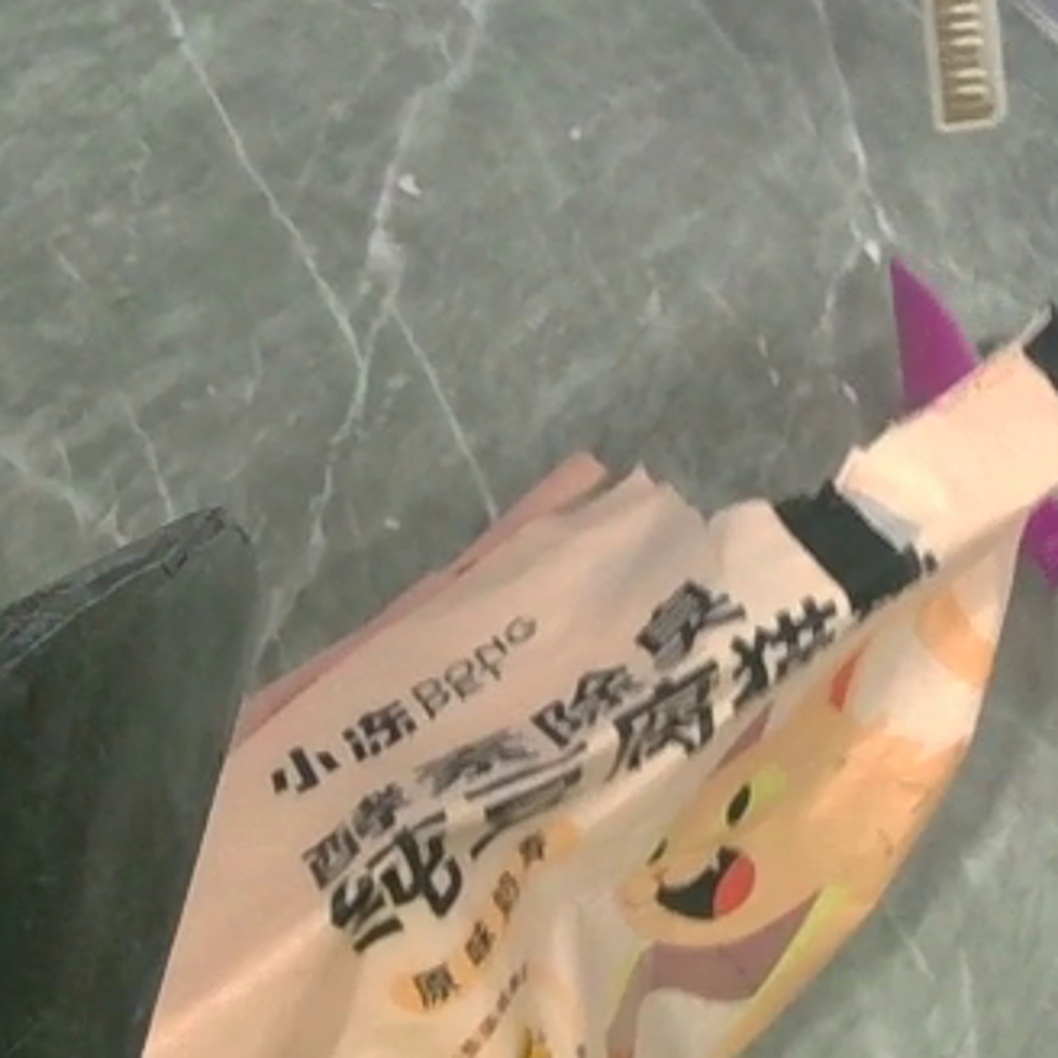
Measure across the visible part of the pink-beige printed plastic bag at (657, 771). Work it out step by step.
Actual size ≈ 14.5 cm
Edge pixels: (459, 574), (836, 950)
Size in the image = sqrt((836 - 459)^2 + (950 - 574)^2) = 532 px
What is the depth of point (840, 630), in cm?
30.5
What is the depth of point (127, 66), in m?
0.519
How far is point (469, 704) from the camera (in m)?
0.312
